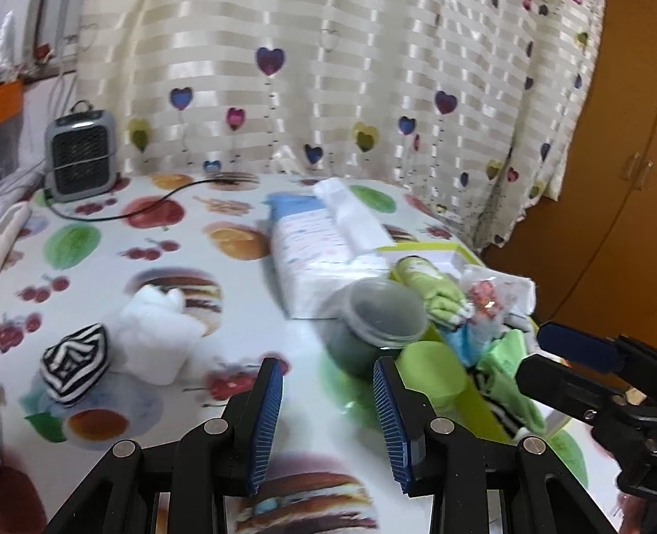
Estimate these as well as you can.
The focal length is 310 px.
How much more distant from the viewpoint is the surface at (143, 128) than the table located at (174, 418) (millimetres)? Answer: 306 millimetres.
Order the surface at (371, 300) and the surface at (145, 323) by distance to the camera: which is closest? Answer: The surface at (145, 323).
I need to know: is the surface at (130, 297) over 200 millimetres from the camera? Answer: Yes.
Can you tell me whether the surface at (563, 406) or the surface at (115, 417) is closer to the camera? Answer: The surface at (563, 406).
What's the distance from my viewpoint to the surface at (283, 319) (millimetres)? Answer: 287 millimetres.
Work out how far the table located at (174, 418) is from the surface at (115, 417). (Unit: millimetres) Answer: 46 millimetres.
